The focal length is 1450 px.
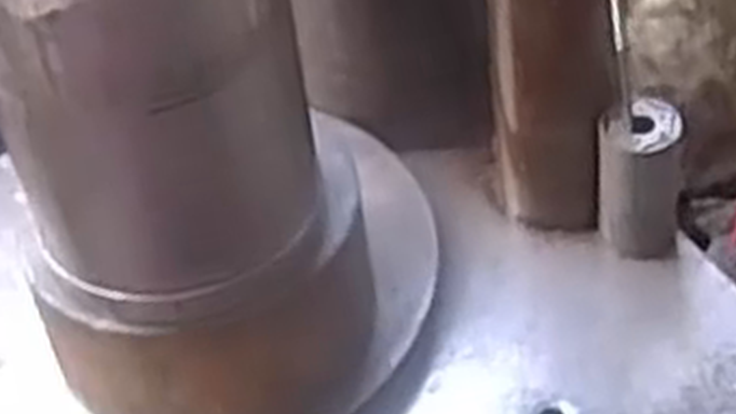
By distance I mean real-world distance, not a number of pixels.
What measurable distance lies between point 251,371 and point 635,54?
0.40 meters

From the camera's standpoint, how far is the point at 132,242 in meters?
0.57

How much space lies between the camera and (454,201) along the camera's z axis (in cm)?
75.1

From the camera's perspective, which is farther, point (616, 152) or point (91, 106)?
point (616, 152)

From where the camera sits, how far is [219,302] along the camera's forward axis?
0.58 m

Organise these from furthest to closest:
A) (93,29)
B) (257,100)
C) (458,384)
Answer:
(458,384) > (257,100) > (93,29)

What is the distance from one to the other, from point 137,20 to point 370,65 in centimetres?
28.1

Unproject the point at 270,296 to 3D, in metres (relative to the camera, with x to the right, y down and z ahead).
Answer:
(-0.040, 0.037, 0.597)

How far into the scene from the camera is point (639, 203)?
0.69 metres

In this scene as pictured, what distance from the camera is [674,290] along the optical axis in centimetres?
69.7

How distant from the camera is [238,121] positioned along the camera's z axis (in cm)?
55.1

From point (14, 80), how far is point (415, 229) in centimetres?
24.9

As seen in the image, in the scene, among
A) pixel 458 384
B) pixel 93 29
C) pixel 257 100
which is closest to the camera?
pixel 93 29

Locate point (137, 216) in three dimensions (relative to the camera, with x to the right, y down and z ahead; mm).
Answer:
(-88, 4, 557)

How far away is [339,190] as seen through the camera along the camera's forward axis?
0.63 metres

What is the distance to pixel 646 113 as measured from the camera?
2.226ft

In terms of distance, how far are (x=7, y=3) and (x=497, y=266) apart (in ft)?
1.00

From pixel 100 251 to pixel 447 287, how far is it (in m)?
0.20

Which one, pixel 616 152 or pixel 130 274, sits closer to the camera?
pixel 130 274

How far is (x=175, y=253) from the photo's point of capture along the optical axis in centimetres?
56.5

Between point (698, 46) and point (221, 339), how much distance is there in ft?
1.36

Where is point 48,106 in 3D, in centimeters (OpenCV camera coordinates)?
(-11.3, -3.6, 52.0)
